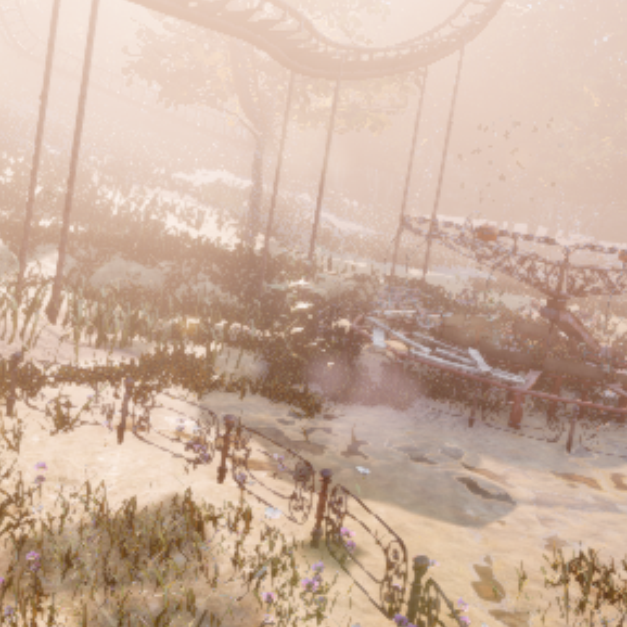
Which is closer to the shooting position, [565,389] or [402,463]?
[402,463]

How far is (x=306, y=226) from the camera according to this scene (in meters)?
48.6

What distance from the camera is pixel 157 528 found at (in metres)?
8.68

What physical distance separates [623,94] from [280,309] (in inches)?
2371

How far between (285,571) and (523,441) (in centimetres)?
843

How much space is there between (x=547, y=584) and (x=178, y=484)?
4.90 meters

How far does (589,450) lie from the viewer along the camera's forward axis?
558 inches

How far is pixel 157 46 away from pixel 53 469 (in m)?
34.0

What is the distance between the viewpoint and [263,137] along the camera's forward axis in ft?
129

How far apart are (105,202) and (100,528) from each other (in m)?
28.9

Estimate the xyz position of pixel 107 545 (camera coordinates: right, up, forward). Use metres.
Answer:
(-2.35, -2.62, 8.29)

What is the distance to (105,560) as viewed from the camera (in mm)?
7374

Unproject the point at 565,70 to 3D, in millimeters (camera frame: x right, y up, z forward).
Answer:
(26549, 25730, 70404)

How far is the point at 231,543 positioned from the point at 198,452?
78.9 inches

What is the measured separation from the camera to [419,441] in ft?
44.0

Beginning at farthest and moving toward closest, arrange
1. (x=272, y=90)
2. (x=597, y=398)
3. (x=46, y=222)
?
(x=272, y=90), (x=46, y=222), (x=597, y=398)

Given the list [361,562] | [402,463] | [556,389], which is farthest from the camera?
[556,389]

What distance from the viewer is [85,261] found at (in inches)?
1023

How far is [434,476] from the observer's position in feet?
38.5

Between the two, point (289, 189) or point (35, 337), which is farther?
point (289, 189)

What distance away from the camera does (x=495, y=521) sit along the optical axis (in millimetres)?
10308

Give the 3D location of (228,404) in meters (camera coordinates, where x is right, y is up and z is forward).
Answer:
(-1.63, -1.72, 13.80)

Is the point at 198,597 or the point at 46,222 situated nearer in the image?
the point at 198,597
